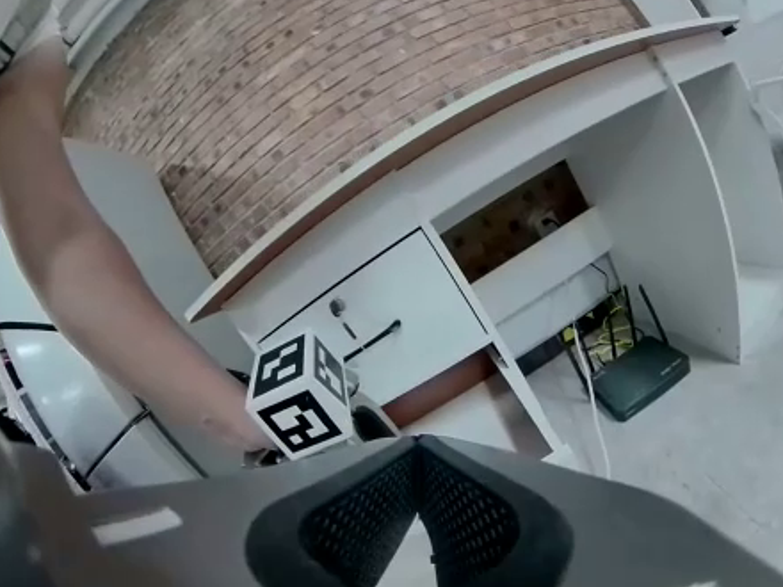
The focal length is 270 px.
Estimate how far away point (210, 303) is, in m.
0.299
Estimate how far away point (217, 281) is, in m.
0.279
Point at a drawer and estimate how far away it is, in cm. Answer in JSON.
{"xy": [408, 283], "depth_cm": 35.3}
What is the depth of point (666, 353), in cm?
57.9
